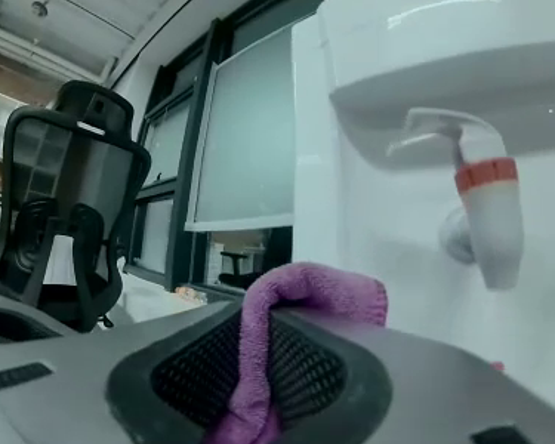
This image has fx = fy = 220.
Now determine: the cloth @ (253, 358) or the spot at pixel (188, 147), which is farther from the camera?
That's the spot at pixel (188, 147).

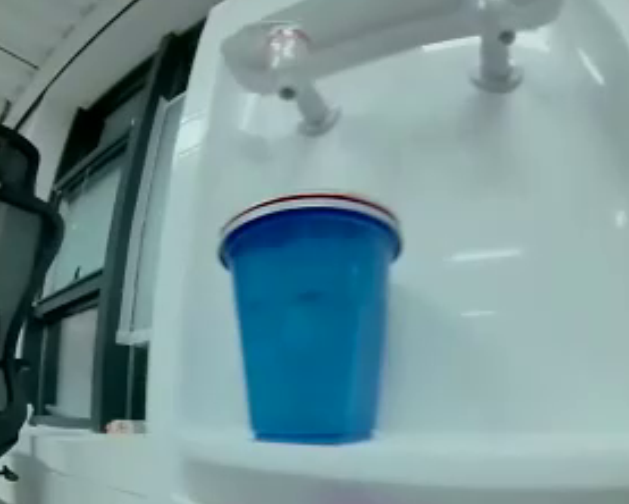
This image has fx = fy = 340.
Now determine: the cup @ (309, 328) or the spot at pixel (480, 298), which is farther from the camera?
That's the spot at pixel (480, 298).

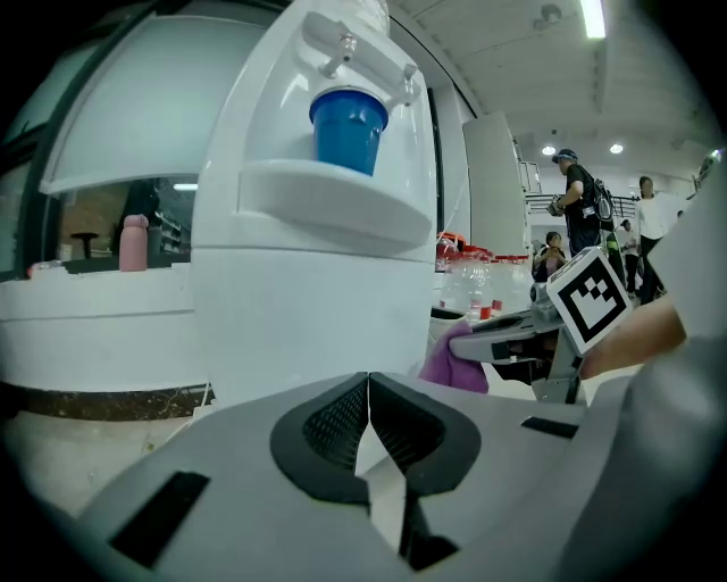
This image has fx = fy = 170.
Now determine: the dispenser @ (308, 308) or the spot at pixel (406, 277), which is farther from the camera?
That's the spot at pixel (406, 277).

